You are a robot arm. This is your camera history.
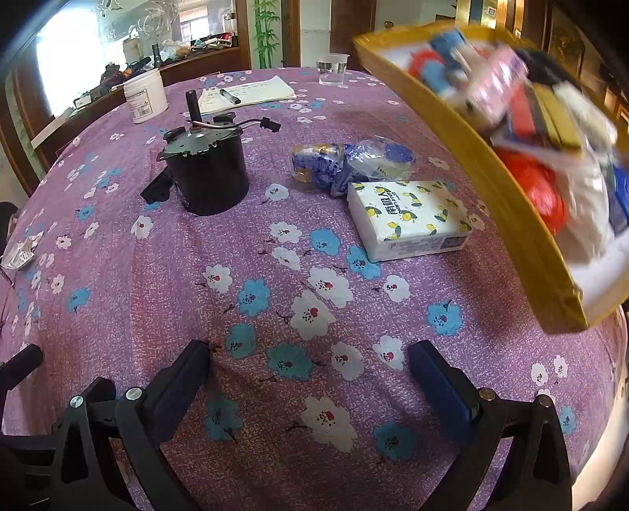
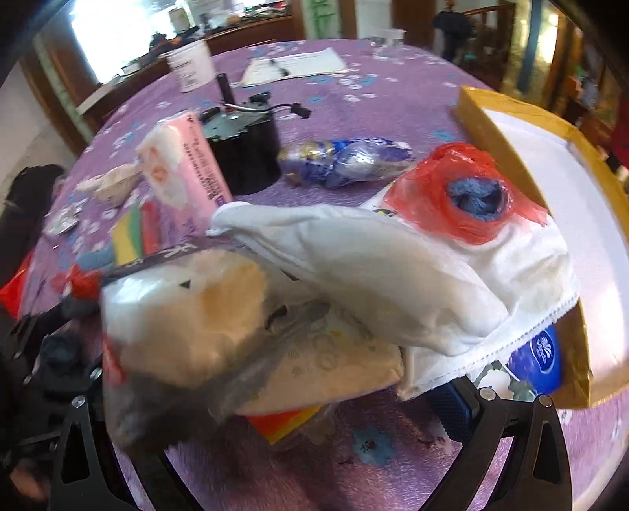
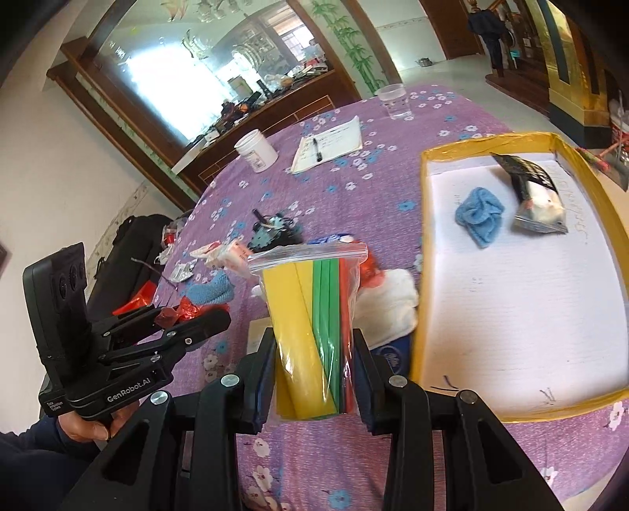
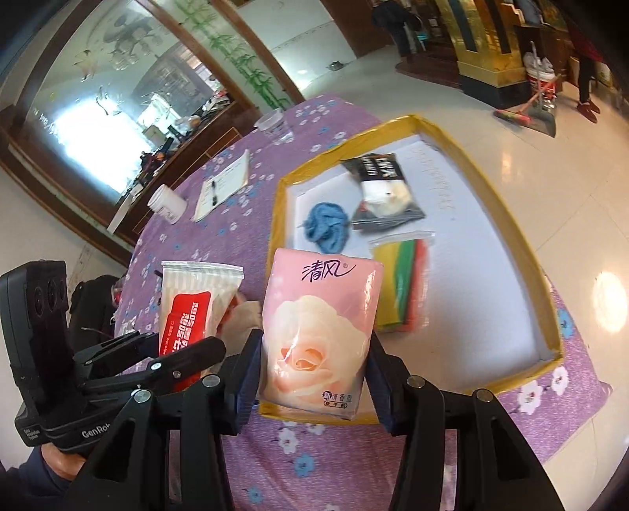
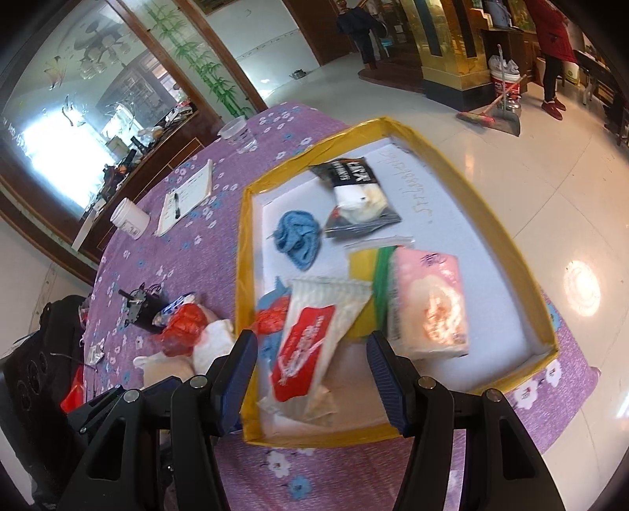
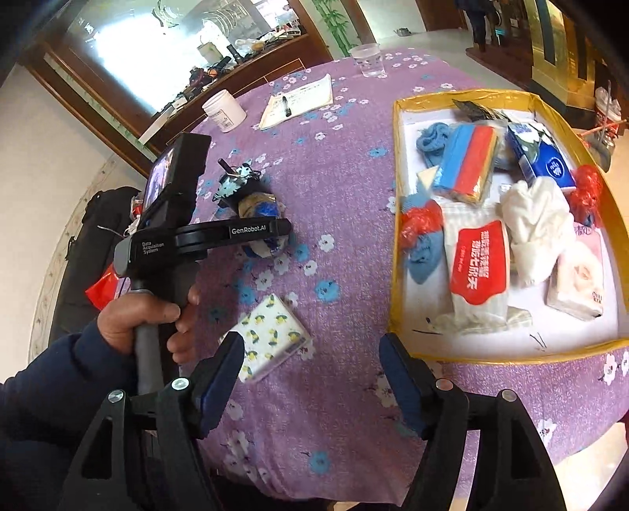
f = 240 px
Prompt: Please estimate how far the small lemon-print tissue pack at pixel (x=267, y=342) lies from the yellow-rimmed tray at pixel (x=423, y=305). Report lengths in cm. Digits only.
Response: 13.2

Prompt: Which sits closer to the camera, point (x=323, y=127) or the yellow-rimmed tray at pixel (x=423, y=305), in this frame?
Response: yellow-rimmed tray at pixel (x=423, y=305)

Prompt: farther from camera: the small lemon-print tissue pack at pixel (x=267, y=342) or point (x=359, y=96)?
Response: point (x=359, y=96)

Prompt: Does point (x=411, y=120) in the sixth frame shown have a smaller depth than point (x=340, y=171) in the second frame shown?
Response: No

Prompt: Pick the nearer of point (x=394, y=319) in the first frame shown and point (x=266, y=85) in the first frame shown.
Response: point (x=394, y=319) in the first frame shown

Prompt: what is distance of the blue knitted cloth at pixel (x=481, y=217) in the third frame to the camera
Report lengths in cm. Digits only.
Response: 18.5

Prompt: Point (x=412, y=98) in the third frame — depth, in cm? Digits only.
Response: 48.3

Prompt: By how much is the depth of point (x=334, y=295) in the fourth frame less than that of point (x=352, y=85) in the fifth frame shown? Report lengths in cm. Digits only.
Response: 217.7

